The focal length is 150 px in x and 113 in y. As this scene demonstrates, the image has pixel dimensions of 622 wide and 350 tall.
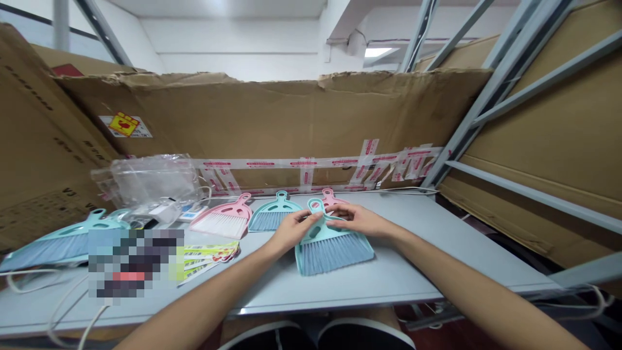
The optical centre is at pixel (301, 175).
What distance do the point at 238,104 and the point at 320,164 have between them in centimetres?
30.4

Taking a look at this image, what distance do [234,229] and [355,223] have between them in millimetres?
335

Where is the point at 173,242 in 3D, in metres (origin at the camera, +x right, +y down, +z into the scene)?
(-0.342, 0.237, 0.412)

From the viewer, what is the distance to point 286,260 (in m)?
0.352

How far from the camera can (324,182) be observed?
0.577m

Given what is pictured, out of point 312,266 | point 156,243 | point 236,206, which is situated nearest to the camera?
point 312,266

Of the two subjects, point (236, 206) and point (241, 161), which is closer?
point (241, 161)

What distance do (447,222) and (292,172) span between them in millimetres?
512

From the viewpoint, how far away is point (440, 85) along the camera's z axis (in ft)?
1.234

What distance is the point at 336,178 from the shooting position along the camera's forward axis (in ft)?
1.845

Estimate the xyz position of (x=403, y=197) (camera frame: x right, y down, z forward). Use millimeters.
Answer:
(382, 105, 581)

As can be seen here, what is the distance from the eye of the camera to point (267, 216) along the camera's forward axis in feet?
1.578

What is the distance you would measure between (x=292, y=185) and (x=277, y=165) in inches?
5.38

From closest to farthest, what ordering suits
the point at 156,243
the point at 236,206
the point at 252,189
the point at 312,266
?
1. the point at 312,266
2. the point at 156,243
3. the point at 236,206
4. the point at 252,189

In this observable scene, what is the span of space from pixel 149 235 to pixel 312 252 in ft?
1.295

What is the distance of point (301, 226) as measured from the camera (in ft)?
1.061

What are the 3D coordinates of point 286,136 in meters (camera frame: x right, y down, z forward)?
(-0.041, -0.143, 0.427)

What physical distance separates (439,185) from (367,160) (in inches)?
13.83

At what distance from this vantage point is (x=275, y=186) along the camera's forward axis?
1.913ft

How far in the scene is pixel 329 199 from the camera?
21.40 inches

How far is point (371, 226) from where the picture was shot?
12.83 inches

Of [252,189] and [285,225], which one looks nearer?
[285,225]

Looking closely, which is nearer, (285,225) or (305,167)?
(285,225)
